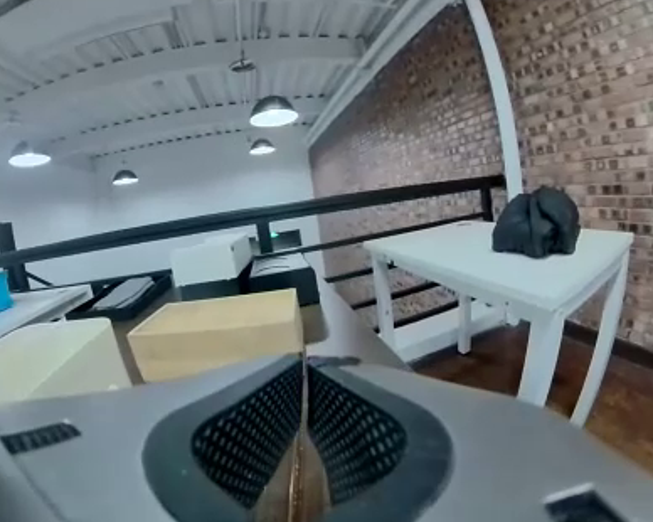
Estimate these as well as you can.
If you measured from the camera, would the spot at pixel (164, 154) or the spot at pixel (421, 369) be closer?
The spot at pixel (421, 369)
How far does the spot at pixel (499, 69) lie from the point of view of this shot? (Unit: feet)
About 4.0 ft
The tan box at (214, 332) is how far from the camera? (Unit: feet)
About 1.0 ft
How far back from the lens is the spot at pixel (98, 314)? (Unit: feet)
About 1.7 ft
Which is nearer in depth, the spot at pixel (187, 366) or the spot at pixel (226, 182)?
The spot at pixel (187, 366)
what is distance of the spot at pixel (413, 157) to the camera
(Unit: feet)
About 8.5 ft
